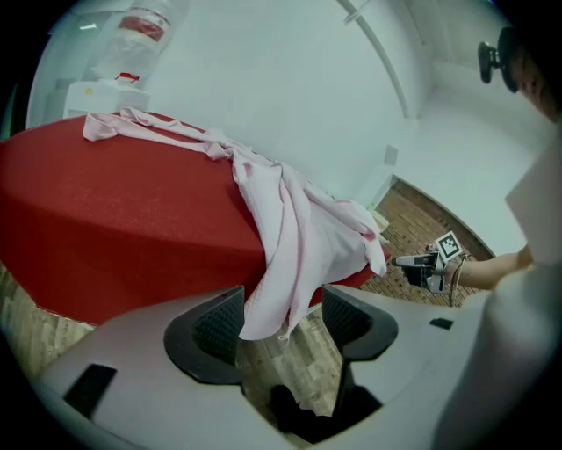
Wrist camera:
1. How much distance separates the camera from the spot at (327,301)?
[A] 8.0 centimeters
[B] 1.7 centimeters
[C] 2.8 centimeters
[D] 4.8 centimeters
A
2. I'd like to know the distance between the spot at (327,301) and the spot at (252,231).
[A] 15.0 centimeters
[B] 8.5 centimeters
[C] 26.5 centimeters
B
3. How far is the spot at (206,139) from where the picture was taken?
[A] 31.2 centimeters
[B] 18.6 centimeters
A
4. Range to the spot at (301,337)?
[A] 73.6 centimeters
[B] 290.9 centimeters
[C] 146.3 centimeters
A
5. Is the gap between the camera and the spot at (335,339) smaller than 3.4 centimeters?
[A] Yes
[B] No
B
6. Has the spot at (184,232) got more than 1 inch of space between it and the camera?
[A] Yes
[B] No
A
